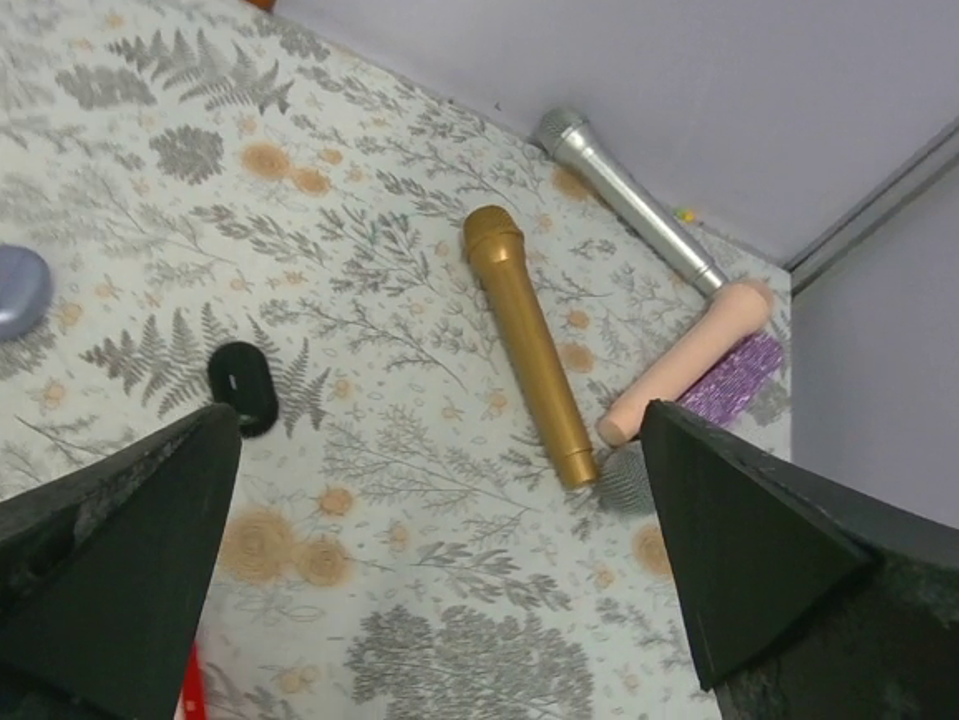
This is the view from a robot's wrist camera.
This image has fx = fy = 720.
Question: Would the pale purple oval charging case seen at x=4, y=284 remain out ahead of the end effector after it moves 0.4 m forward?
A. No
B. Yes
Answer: A

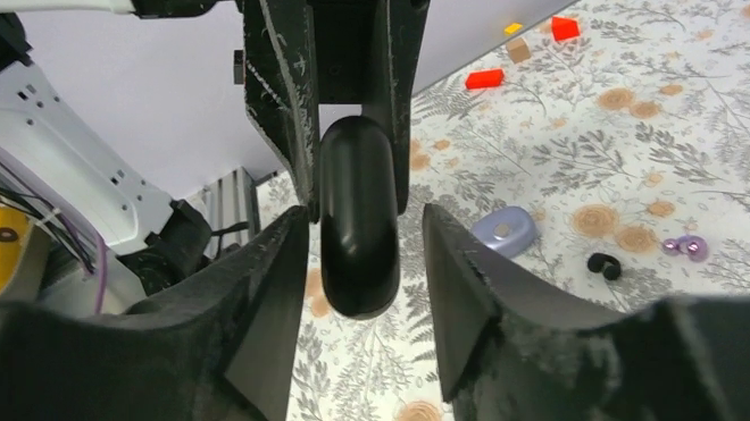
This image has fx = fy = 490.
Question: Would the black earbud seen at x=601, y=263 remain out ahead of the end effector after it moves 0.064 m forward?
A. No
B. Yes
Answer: B

